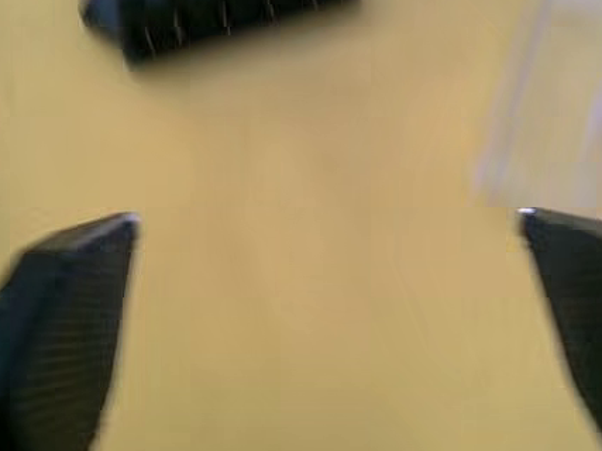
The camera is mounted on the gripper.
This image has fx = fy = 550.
For this image, determine the depth of point [110, 221]. -> 9.7 cm
In this image, is point [580, 324] over 15 cm away from the camera? Return a boolean. -> false
Estimate the camera's range to point [40, 292]. -> 6.7 cm
How much distance separates the camera from point [206, 26]? -> 20.2 cm
Compare point [258, 31] with point [116, 247]: which one is closer to the camera? -> point [116, 247]
i need the depth for point [191, 75] -> 20.9 cm
